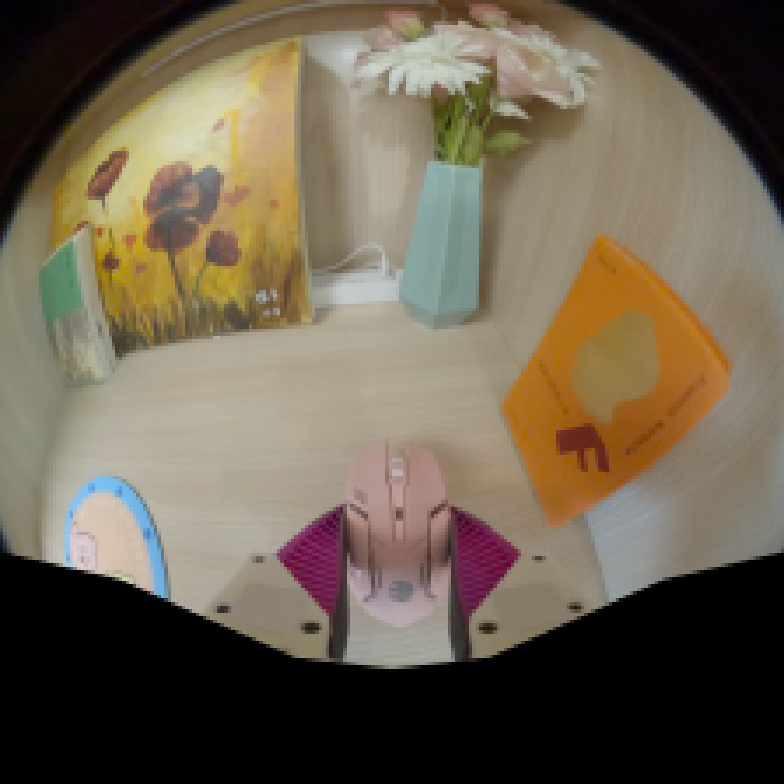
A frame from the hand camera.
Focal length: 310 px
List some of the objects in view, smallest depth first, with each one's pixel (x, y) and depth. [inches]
- orange book: [624, 369]; 5.7 in
- teal vase: [442, 260]; 11.1 in
- white power strip: [358, 285]; 15.0 in

